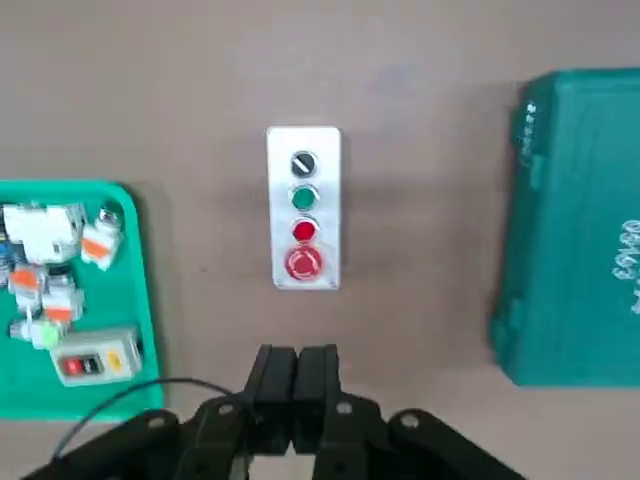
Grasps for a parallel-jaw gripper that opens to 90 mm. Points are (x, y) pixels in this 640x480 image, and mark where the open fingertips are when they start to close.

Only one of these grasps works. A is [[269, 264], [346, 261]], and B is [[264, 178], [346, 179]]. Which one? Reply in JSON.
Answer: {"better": "B", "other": "off_balance"}

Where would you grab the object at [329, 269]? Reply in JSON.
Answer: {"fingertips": [[264, 208], [347, 208]]}

